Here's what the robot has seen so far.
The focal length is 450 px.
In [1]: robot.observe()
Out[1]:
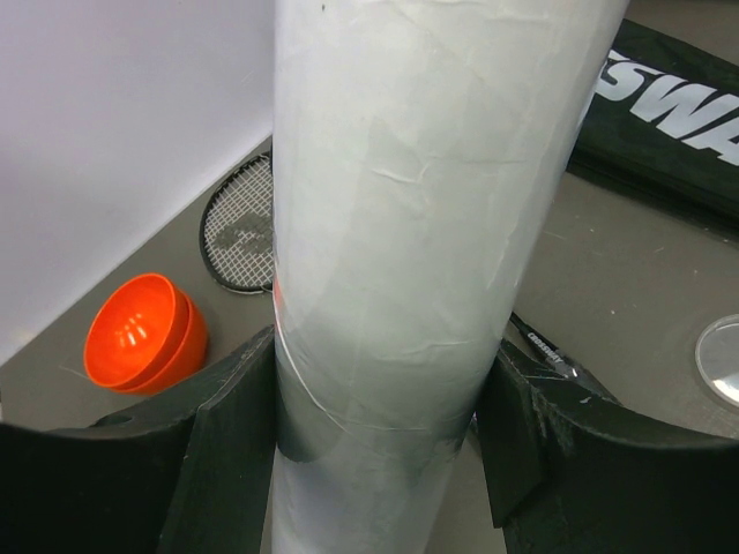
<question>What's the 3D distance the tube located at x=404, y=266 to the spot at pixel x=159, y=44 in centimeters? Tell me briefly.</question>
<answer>Around 60.8cm.</answer>
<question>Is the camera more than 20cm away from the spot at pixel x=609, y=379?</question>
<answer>Yes</answer>
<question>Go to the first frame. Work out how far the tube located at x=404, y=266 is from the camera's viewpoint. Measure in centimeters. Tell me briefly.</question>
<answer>That's 8.5cm.</answer>
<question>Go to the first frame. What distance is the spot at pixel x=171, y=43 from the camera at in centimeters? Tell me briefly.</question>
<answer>That's 55.4cm.</answer>
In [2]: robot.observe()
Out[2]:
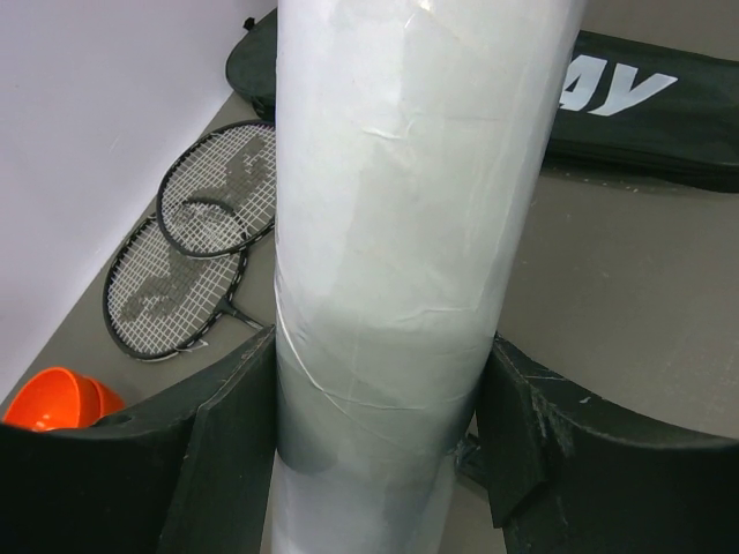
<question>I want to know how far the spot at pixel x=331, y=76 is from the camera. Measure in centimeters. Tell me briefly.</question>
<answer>I'd estimate 7.6cm.</answer>
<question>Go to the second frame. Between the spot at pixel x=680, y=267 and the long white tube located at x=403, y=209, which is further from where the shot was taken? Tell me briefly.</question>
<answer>That would be the spot at pixel x=680, y=267.</answer>
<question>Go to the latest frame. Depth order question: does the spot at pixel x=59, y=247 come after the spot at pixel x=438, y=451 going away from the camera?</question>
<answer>Yes</answer>
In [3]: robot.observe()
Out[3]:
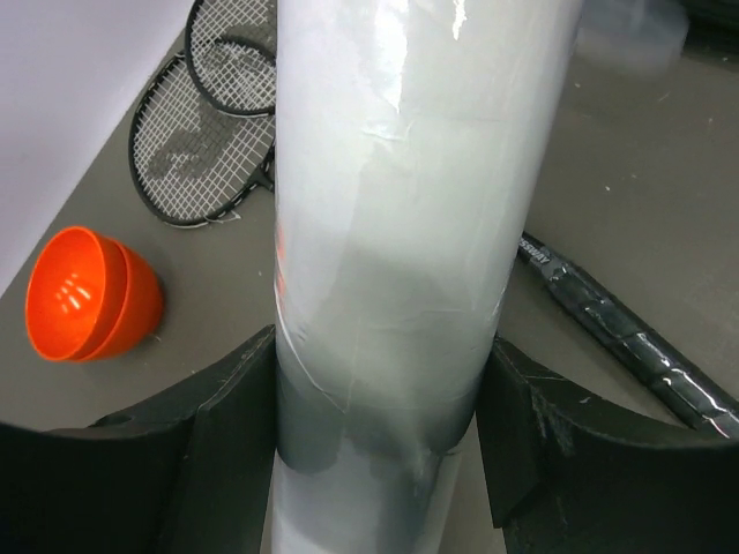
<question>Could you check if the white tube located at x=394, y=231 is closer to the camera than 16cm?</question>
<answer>Yes</answer>
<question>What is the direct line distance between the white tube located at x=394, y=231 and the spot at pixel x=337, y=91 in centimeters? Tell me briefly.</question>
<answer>Best guess: 2.6cm.</answer>
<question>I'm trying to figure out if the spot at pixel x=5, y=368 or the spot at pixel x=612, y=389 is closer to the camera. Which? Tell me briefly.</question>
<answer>Pretty sure it's the spot at pixel x=612, y=389.</answer>
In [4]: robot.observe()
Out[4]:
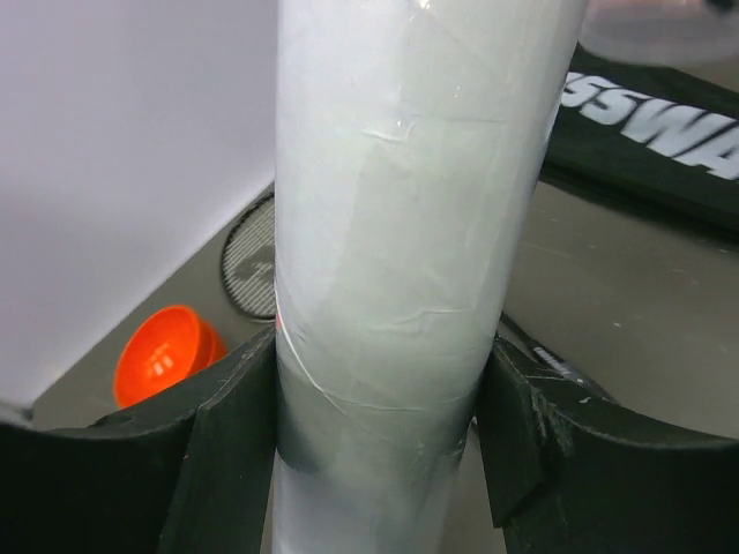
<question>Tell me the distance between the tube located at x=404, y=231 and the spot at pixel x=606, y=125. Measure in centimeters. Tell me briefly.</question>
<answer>Approximately 44.1cm.</answer>
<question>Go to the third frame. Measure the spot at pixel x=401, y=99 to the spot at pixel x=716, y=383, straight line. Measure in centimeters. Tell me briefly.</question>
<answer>They're about 23.2cm apart.</answer>
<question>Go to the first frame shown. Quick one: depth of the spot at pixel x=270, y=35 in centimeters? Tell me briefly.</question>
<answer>Maybe 61.7cm.</answer>
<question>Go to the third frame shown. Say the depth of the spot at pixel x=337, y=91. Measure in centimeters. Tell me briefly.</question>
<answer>Estimated at 7.6cm.</answer>
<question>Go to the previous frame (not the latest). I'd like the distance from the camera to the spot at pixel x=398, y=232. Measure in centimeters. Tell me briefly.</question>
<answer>Looks like 8.3cm.</answer>
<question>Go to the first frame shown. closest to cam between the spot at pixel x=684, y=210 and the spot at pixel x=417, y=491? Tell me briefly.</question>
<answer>The spot at pixel x=417, y=491.</answer>
